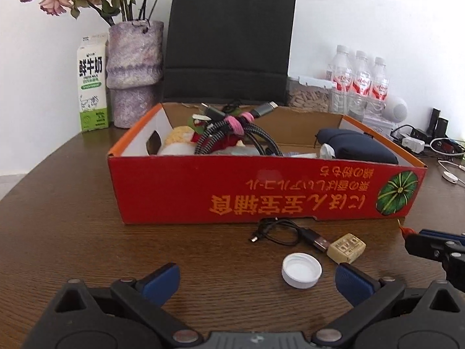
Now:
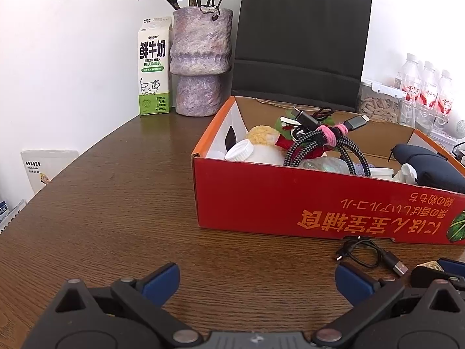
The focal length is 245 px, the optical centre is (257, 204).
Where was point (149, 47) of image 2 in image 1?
[87, 65]
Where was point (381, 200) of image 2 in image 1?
[289, 178]
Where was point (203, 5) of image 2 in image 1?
[134, 19]
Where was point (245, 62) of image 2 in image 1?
[174, 70]
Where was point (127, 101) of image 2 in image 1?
[71, 120]
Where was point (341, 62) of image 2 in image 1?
[267, 60]
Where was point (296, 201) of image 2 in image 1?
[203, 188]
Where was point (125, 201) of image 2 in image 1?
[63, 209]
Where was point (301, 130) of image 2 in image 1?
[211, 124]
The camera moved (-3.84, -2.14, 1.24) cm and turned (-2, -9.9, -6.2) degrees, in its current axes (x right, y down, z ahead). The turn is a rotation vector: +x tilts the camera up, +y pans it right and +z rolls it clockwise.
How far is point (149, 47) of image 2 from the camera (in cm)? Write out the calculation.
In image 1: (87, 65)
Lens distortion: too large to triangulate
Depth by eye ≈ 40.9 cm
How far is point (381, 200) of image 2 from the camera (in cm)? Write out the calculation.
In image 1: (289, 178)
Lens distortion: too large to triangulate
Depth by eye ≈ 18.5 cm
